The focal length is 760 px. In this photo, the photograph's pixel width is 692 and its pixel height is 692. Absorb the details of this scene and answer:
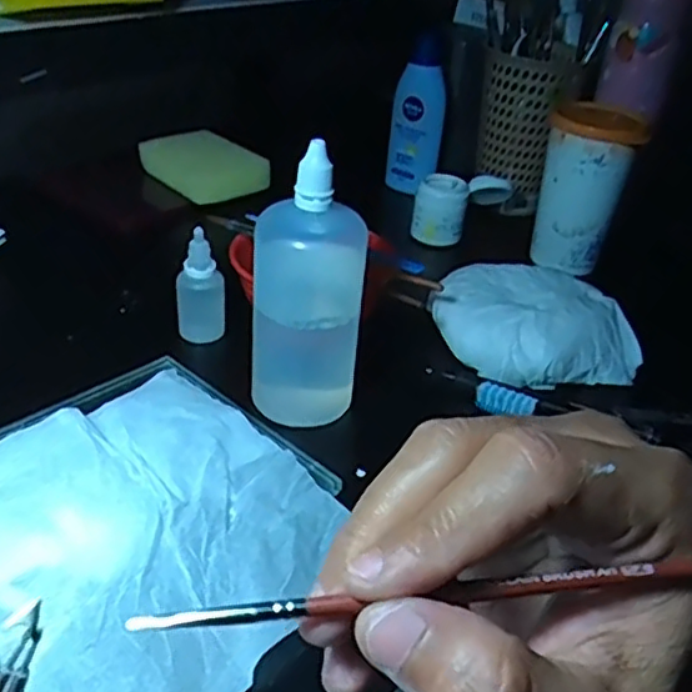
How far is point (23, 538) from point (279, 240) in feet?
0.610

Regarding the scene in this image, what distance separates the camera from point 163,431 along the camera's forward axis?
0.392 metres

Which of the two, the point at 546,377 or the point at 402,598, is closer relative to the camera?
the point at 402,598

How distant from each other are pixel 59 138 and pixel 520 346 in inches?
18.24

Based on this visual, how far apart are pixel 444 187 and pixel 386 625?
0.510m

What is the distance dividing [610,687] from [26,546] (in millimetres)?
249

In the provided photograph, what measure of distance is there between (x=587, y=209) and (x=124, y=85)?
18.14 inches

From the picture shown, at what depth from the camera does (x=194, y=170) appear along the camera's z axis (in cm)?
68.5

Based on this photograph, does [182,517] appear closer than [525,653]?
No

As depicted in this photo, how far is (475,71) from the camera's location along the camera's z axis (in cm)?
69.5

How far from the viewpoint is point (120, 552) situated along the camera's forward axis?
327mm

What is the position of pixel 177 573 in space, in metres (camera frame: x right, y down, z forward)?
(-0.073, 0.099, 0.328)

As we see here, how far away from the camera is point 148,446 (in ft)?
1.251

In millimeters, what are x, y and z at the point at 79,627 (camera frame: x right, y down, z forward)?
(-105, 111, 300)

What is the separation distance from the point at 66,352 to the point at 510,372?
0.936ft

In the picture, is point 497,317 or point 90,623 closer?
point 90,623

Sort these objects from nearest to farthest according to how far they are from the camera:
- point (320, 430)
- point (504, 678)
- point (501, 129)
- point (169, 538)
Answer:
point (504, 678) < point (169, 538) < point (320, 430) < point (501, 129)

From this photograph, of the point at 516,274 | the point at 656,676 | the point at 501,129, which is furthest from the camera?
the point at 501,129

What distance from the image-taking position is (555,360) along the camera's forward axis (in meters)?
0.468

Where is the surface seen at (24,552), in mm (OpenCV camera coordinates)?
(-136, 87, 321)

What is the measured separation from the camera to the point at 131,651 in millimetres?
295

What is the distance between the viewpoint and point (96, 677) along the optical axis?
286mm

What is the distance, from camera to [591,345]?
48.1cm
